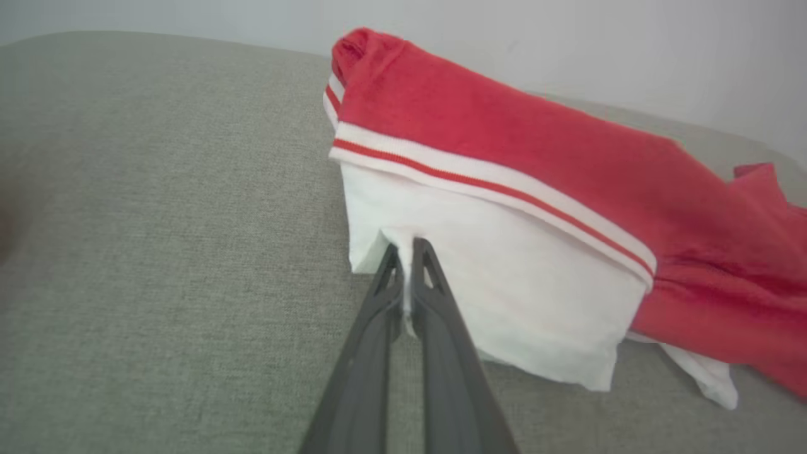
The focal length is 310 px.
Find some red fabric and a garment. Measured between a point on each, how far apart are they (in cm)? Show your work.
Red fabric: at (721, 231), depth: about 14.8 cm
Garment: at (690, 241), depth: about 15.3 cm
Gap in the image plane: about 1.3 cm
Depth gap = 15.3 - 14.8 = 0.5 cm
Straight-line distance = sqrt(gap in the image plane^2 + depth gap^2) = sqrt(1.3^2 + 0.5^2) = 1.4 cm
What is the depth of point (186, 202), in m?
0.17
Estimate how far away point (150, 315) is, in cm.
13.5
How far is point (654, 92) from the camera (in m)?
0.56
